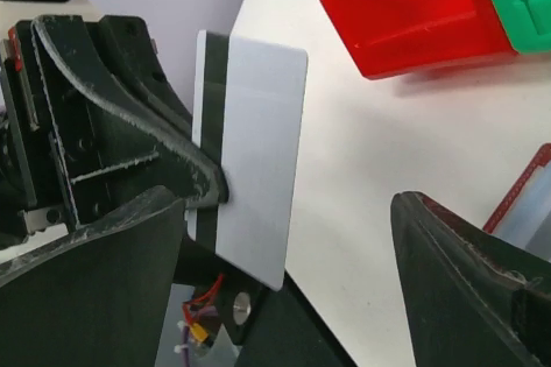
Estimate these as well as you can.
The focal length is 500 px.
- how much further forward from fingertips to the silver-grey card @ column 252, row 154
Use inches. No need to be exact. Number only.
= 1
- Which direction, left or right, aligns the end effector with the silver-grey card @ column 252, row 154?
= left
